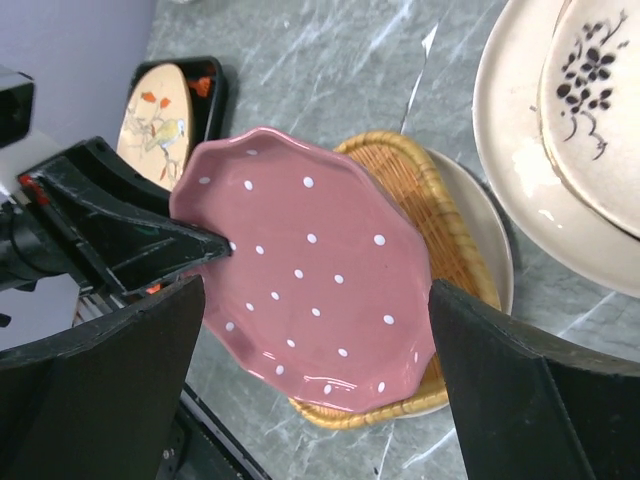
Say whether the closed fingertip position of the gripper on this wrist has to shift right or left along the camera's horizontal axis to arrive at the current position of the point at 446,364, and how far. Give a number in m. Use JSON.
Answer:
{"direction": "right", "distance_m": 0.044}

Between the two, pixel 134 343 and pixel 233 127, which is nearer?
pixel 134 343

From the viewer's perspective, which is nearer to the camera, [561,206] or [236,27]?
[561,206]

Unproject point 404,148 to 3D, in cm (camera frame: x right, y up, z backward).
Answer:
(5.3, 6.2, -27.2)

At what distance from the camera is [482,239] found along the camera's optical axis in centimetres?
26.4

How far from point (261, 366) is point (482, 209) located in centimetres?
19.5

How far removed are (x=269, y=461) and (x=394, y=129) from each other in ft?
1.086

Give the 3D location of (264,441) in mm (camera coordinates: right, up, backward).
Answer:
(-63, -201, -386)

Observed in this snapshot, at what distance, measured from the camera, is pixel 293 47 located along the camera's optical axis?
403 mm

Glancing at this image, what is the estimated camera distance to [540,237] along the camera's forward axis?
20.0 cm

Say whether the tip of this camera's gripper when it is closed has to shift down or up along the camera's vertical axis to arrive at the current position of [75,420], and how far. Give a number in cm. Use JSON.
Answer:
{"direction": "down", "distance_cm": 1.7}

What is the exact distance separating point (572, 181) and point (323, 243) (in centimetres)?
13.1

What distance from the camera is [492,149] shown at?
8.65 inches

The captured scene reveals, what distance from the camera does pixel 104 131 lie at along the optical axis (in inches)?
24.88

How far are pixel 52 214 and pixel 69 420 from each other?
0.218 m

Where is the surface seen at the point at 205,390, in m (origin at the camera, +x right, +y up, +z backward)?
(-0.142, -0.177, -0.453)

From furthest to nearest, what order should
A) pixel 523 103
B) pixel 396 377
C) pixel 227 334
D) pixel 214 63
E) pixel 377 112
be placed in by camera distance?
1. pixel 214 63
2. pixel 377 112
3. pixel 227 334
4. pixel 396 377
5. pixel 523 103

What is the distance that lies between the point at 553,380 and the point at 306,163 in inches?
6.72

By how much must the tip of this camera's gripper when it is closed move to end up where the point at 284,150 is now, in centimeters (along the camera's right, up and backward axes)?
(-1.8, 6.6, -6.6)

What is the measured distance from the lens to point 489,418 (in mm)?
93

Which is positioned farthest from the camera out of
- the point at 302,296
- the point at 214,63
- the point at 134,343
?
the point at 214,63

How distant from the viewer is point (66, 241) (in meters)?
0.256

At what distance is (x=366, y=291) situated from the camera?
0.760ft

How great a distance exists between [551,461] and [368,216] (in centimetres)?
15.1

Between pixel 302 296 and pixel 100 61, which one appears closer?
pixel 302 296

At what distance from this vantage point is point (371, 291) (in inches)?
9.03

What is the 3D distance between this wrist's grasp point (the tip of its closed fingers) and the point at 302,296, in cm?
11.7
